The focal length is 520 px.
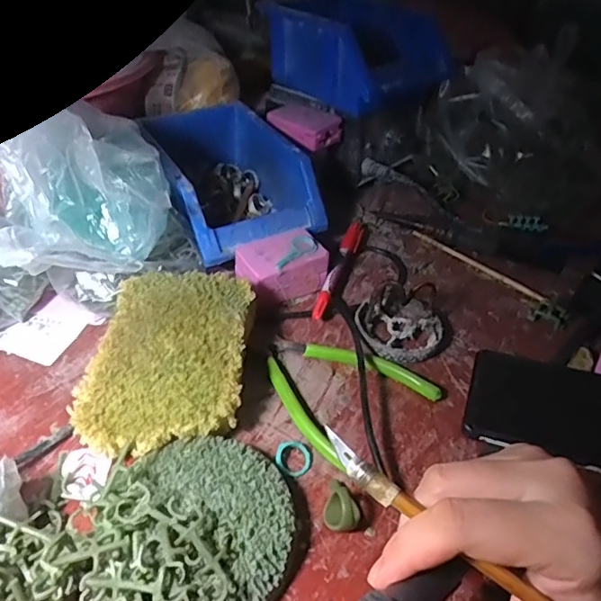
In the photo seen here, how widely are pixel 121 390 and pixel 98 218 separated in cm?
12.7

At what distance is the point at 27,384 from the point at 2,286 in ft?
0.250

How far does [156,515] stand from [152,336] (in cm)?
11.5

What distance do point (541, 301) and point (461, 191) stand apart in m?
0.162

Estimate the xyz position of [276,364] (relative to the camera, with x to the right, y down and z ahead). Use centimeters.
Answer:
(-1.7, 4.6, 37.8)

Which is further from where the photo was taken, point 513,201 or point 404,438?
point 513,201

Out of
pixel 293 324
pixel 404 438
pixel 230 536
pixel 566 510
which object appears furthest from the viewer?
pixel 293 324

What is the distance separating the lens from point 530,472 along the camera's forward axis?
0.211 metres

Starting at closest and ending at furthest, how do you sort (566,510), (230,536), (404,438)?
(566,510) < (230,536) < (404,438)

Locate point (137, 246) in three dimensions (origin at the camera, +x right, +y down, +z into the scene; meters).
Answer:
(-0.116, -0.039, 0.374)

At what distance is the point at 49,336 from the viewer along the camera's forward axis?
39.5 centimetres

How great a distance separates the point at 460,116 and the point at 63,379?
44.1 cm

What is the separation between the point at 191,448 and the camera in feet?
1.016

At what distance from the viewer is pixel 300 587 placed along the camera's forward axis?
0.279m

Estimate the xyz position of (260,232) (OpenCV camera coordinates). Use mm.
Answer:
(-35, -59, 453)

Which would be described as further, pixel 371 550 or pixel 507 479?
pixel 371 550

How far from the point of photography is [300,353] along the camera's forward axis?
0.399m

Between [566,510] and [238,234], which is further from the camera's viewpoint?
[238,234]

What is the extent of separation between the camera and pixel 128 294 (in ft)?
1.212

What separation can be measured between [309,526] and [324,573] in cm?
2.7

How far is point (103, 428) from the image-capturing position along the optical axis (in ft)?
1.017

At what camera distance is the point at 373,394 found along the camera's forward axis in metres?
0.376

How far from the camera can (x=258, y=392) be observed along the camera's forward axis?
37.1 centimetres
